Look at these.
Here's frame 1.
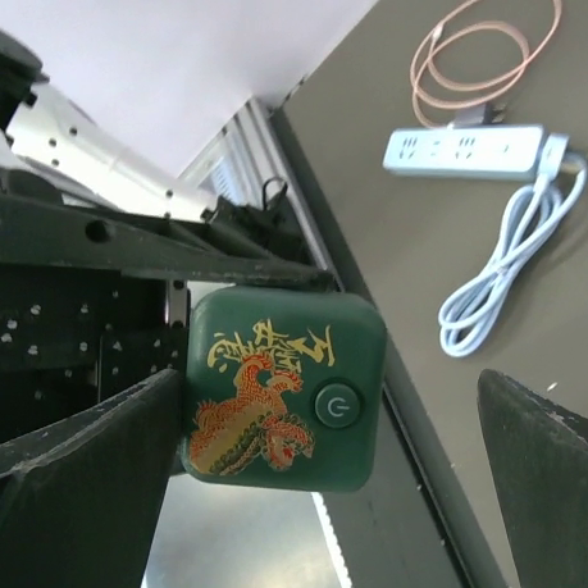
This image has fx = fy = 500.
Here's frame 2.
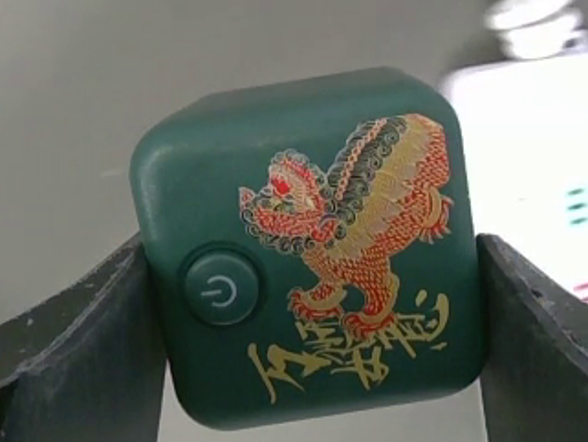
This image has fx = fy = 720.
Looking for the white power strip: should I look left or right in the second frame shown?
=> Right.
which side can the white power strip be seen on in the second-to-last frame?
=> Right.
